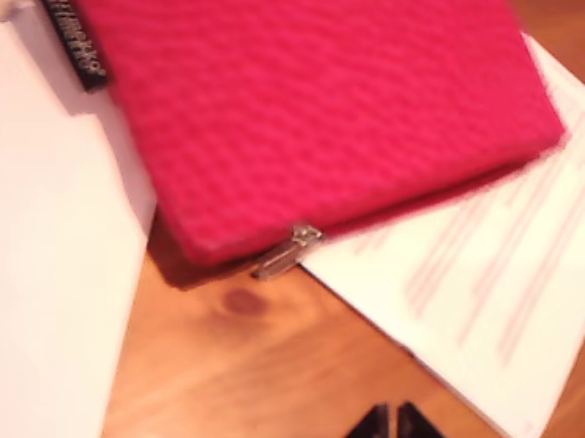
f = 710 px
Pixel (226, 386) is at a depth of 24 cm.
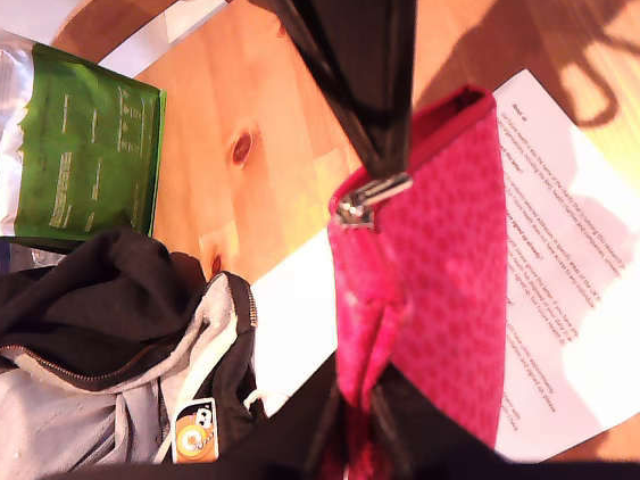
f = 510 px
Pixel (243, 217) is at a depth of 46 cm.
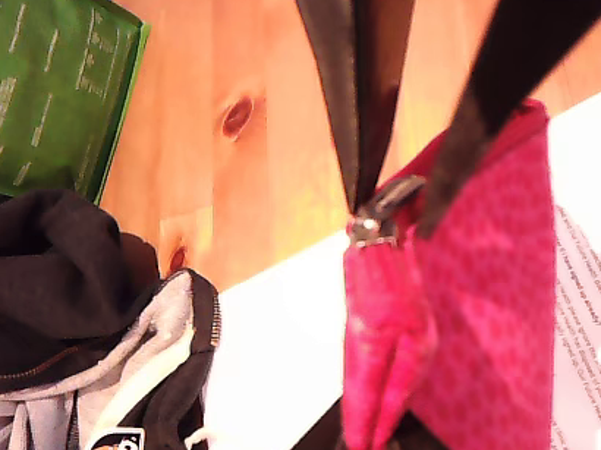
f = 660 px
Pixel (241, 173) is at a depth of 46 cm.
